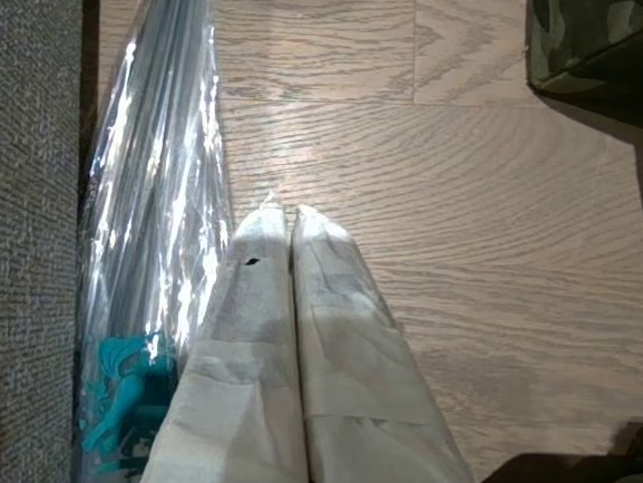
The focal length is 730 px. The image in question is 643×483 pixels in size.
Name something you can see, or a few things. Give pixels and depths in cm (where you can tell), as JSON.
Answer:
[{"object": "sofa", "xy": [11, 190], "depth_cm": 32.6}, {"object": "clear plastic bag", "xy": [156, 179]}]

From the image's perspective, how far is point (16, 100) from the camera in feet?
1.092

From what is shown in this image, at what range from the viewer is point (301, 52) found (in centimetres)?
62.4

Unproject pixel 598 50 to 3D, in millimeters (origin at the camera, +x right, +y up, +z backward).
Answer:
(186, 130, -534)

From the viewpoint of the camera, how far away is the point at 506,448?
626 millimetres

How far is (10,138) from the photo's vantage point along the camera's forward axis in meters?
0.322

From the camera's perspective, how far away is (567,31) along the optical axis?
0.575 metres

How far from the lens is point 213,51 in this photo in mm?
598

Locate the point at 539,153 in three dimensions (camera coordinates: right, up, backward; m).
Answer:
(0.177, 0.072, -0.638)

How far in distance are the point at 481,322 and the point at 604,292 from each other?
10.4 centimetres

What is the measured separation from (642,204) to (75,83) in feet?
1.528

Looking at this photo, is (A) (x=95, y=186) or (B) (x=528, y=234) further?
(B) (x=528, y=234)

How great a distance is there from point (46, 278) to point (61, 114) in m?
0.104

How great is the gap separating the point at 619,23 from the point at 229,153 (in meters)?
0.298

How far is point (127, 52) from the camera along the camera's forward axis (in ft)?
1.937

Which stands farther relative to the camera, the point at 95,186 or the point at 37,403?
the point at 95,186

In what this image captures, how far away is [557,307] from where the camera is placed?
0.635m
